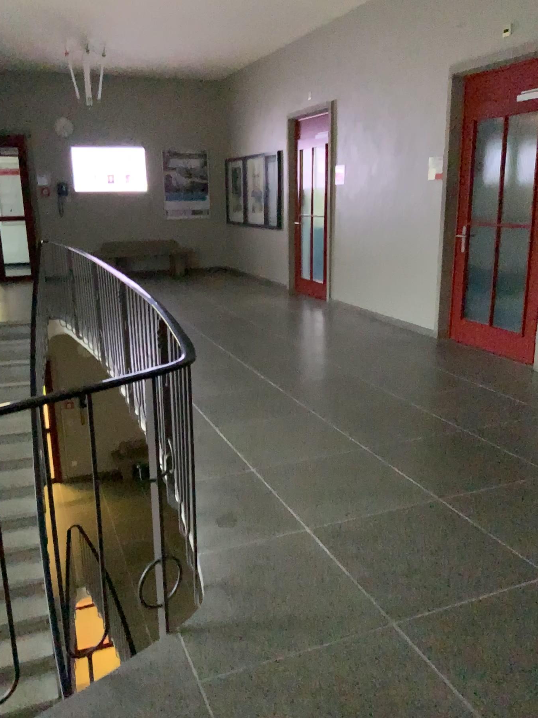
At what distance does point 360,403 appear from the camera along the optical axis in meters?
4.33

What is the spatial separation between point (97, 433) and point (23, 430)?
0.22 m

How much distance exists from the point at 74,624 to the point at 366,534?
1.30m

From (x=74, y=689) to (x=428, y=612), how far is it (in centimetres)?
118

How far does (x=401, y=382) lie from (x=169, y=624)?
3.00 meters

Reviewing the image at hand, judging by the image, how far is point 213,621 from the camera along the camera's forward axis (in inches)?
85.7

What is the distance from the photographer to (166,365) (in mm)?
2044

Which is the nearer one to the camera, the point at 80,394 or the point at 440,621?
the point at 80,394

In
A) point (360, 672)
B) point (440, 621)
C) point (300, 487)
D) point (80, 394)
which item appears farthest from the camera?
point (300, 487)

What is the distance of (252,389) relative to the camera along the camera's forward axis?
4.71m

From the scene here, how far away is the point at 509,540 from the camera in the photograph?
8.67 feet

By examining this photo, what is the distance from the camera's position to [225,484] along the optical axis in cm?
323

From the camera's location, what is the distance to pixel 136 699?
1.85 metres

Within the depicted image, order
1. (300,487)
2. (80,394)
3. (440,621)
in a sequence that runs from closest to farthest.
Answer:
(80,394)
(440,621)
(300,487)

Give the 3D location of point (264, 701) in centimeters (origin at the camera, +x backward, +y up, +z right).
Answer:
(-184, -99, -1)

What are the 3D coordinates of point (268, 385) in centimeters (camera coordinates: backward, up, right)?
(-475, -20, -1)

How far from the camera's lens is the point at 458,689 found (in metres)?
1.86

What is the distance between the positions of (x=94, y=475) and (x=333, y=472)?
5.68ft

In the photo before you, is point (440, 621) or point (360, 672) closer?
point (360, 672)

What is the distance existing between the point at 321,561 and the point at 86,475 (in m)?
1.13

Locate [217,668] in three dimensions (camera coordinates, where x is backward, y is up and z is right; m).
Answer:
(-1.96, -0.96, -0.16)

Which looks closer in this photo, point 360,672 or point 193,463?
point 360,672

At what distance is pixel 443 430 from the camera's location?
384 centimetres
